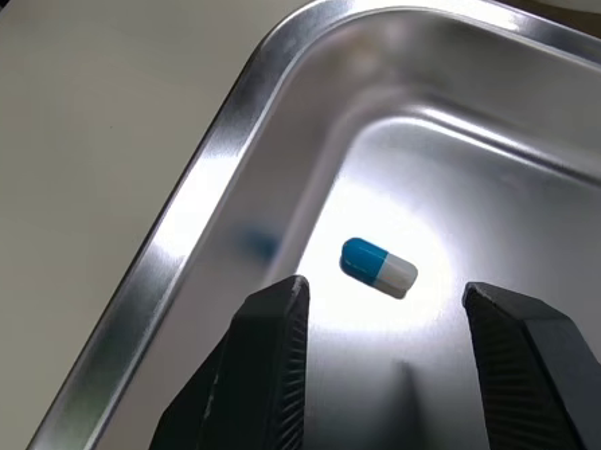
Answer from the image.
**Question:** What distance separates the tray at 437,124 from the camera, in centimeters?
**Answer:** 15.2 centimeters

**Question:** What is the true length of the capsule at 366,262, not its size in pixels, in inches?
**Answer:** 0.8 inches

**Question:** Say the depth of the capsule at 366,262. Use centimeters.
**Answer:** 13.5 centimeters

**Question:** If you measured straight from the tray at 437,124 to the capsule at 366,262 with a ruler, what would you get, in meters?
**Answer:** 0.049 meters

